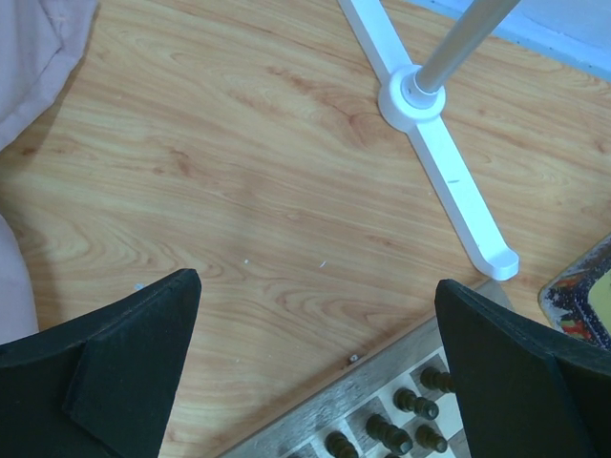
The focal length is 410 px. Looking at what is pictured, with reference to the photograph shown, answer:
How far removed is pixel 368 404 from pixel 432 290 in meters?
0.118

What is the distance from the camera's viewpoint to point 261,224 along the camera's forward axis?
13.66 inches

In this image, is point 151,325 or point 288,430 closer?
point 151,325

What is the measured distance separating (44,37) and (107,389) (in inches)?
13.38

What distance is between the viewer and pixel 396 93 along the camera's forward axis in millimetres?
370

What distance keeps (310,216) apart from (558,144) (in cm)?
28.9

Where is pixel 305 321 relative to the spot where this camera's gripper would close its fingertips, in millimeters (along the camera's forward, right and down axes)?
(189, -4, 55)

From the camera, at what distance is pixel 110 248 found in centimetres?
31.9

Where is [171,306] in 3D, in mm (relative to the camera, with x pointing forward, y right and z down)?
(125, -40, 23)

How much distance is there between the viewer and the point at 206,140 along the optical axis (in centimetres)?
35.2

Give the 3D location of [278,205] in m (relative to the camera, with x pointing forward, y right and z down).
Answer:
(0.354, -0.023, -0.020)

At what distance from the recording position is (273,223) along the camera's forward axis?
34.9 cm

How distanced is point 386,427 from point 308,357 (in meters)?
0.081

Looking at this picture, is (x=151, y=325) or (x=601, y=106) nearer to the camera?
(x=151, y=325)

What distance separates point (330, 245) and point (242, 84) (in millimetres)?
164

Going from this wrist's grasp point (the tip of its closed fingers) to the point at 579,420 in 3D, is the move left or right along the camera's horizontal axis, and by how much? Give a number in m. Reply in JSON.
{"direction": "right", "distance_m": 0.041}

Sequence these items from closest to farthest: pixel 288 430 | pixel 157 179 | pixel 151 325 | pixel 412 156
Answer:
pixel 151 325 → pixel 288 430 → pixel 157 179 → pixel 412 156

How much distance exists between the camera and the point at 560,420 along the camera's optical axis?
6.9 cm

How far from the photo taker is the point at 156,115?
34.7 cm

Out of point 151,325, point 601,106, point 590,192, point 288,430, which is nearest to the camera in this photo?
point 151,325

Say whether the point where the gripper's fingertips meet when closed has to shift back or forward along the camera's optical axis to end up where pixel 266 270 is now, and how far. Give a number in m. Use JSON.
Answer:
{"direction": "forward", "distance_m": 0.191}

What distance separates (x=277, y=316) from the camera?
33.4cm

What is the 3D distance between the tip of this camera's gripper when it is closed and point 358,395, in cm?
19.6

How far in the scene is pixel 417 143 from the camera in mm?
384

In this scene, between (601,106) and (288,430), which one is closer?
(288,430)

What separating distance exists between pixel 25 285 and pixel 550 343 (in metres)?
0.301

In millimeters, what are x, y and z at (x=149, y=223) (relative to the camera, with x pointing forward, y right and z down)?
(328, -123, -4)
